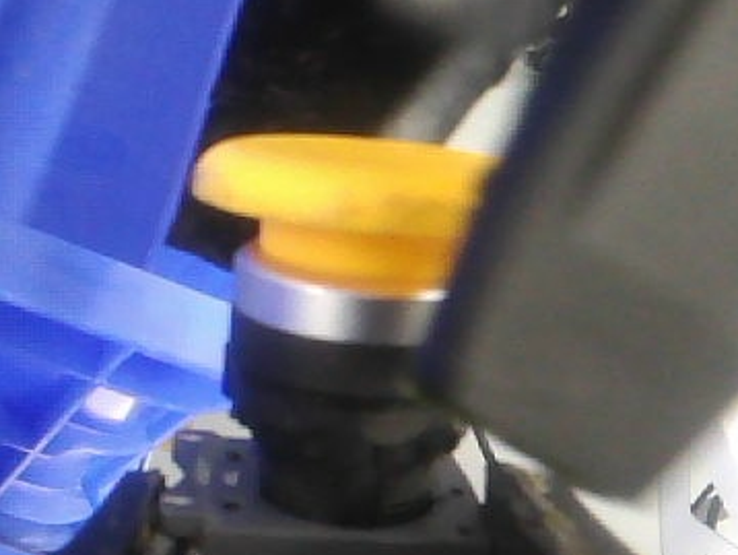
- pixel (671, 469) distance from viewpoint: 92 mm
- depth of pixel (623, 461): 91 mm
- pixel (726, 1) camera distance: 76 mm
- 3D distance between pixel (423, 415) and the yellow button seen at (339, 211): 23 mm
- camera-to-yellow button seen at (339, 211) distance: 96 mm
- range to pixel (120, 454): 248 mm
